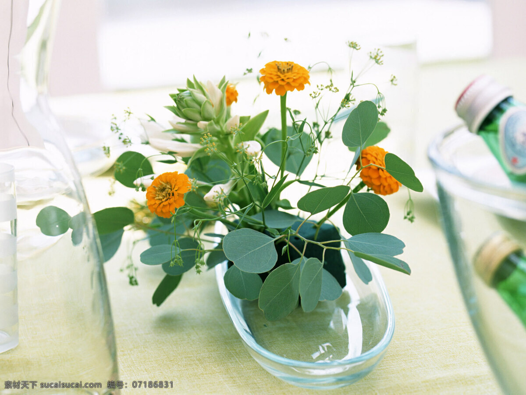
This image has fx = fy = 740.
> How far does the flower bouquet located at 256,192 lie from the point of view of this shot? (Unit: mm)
I'd say 591 millimeters.
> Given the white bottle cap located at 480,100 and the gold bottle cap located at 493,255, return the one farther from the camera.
That would be the white bottle cap.
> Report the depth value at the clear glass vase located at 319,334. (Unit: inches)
Maybe 22.0 inches.
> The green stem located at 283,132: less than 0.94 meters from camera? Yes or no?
Yes
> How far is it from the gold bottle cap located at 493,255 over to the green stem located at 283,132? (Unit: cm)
That's roughly 20.0 centimeters.
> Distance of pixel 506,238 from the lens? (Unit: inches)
About 17.6 inches from the camera.
